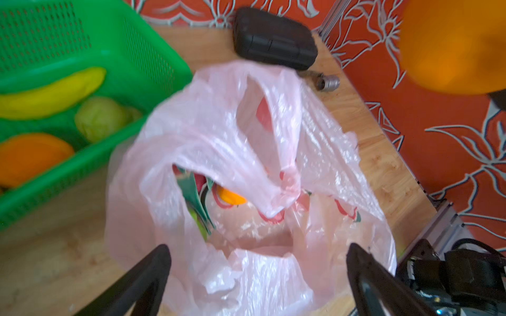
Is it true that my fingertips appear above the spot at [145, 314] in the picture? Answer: Yes.
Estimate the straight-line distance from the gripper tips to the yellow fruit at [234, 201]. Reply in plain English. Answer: approx 8.4 in
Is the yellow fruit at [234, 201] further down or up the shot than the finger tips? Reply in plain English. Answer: The yellow fruit at [234, 201] is further up in the shot.
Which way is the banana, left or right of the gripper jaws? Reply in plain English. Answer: My answer: left.
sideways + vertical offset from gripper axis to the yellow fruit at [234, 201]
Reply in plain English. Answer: You'd move 1.4 in left and 4.6 in down.
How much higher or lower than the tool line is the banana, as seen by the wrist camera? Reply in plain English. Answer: Around 1.1 in up, I think.
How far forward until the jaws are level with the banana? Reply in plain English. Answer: 8.6 in or so.
